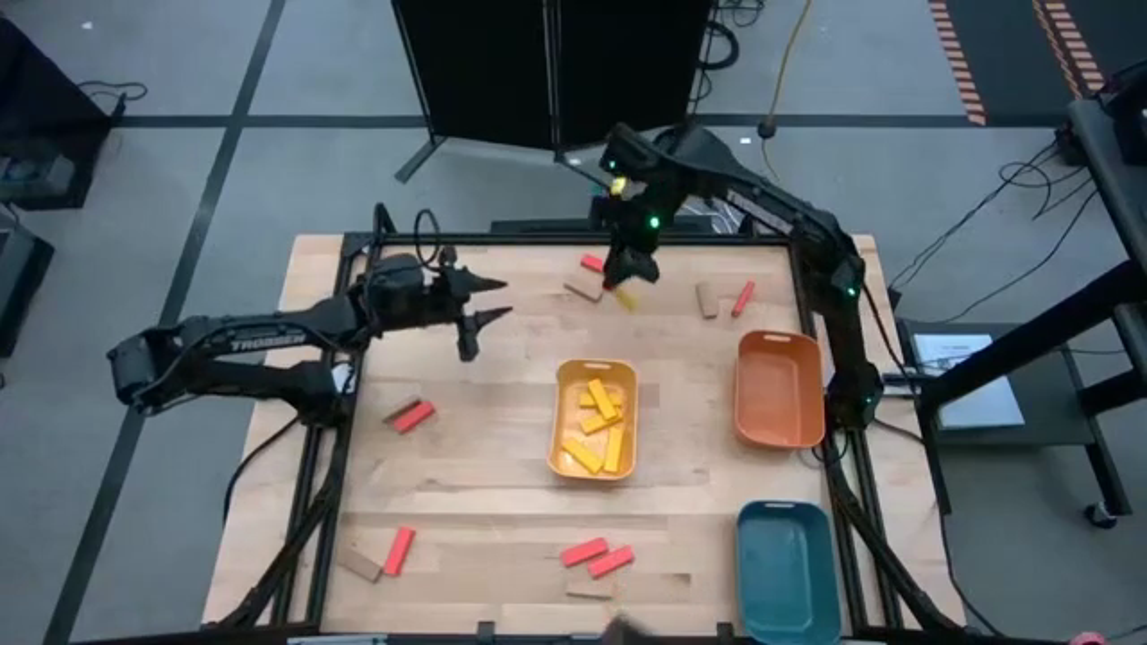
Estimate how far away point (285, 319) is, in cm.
76.2
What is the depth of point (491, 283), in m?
0.920
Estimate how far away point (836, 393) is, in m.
0.913
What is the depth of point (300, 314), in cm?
77.7
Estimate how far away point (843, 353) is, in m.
0.845
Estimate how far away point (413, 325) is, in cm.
85.9
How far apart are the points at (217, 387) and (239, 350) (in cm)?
9.1
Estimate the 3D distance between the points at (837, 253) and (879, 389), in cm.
33.3
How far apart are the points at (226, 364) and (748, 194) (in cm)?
73.9
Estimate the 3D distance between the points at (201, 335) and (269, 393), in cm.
18.5
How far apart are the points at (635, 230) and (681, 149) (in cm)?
14.3
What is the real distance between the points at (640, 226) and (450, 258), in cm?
29.9
